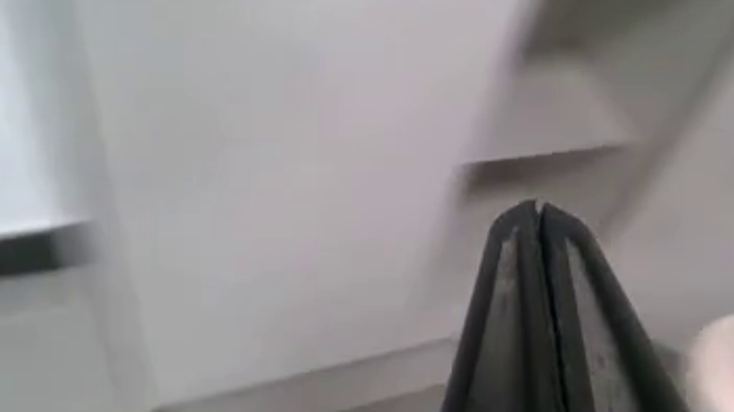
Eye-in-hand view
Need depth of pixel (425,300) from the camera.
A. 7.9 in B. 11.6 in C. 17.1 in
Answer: C.
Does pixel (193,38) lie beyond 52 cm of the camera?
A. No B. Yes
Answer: A.
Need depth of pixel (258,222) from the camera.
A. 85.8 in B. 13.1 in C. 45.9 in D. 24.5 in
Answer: B.
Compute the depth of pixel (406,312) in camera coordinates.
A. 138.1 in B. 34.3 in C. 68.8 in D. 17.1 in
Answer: D.
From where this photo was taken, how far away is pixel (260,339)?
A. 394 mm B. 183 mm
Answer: A.
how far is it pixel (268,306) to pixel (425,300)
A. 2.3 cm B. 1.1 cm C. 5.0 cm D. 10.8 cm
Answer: D.
